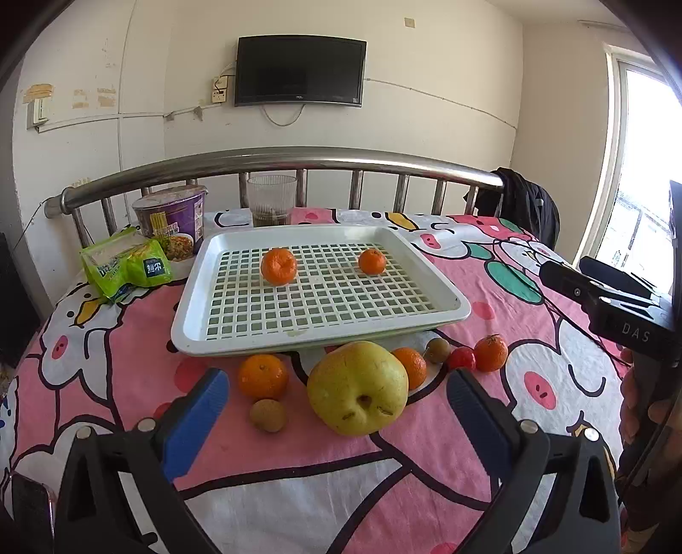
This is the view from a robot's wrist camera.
How far does the dark jacket at (524, 205) lie from the point of view of this shot?
680 millimetres.
does the red tomato at (461, 358) sit further than 100 millimetres away from the lens
Yes.
Checking: how far is the white slotted tray at (188, 327) from my camera right now?
219 millimetres.
How far back from the green snack bag at (125, 266) is pixel (498, 222) along the optical axis?
440 millimetres.
Between the steel bed rail at (272, 162) and the big yellow pear at (356, 387), what's closest to the camera?
The big yellow pear.
Out of pixel (197, 445) and the instant noodle cup at (173, 217), which one is the farther away?
The instant noodle cup at (173, 217).
distance camera pixel (536, 354)
261 millimetres.
Please report the distance between the lens and pixel (238, 221).
512 millimetres.
